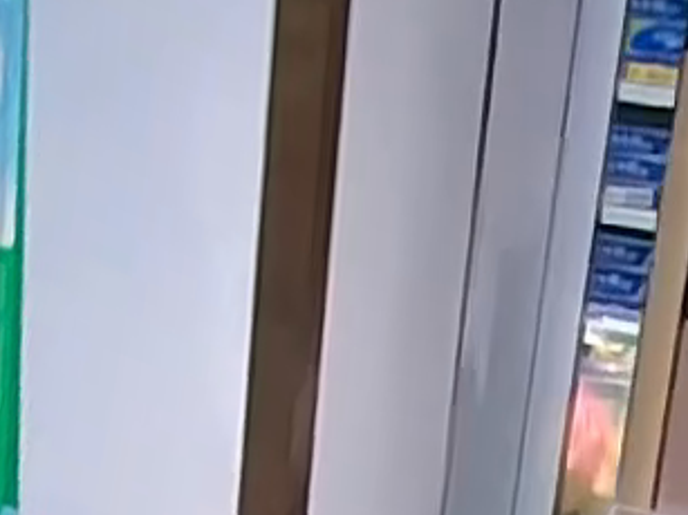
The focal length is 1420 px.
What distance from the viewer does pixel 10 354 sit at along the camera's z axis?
561 mm

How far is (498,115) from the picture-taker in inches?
50.36

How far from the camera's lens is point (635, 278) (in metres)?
2.862

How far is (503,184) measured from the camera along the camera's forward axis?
136.8 centimetres

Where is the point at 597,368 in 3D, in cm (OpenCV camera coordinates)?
(26.7, 11.7, 147.8)

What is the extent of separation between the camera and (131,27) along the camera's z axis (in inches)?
21.82

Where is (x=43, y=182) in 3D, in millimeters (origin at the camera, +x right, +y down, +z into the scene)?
(-128, -32, 614)

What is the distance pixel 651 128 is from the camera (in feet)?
9.173

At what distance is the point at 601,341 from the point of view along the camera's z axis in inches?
60.14

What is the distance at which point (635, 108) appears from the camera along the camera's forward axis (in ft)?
9.046

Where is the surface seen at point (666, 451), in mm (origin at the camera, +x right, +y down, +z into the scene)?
(123, 74, 532)

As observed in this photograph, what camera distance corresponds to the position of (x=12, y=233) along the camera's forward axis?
1.784ft
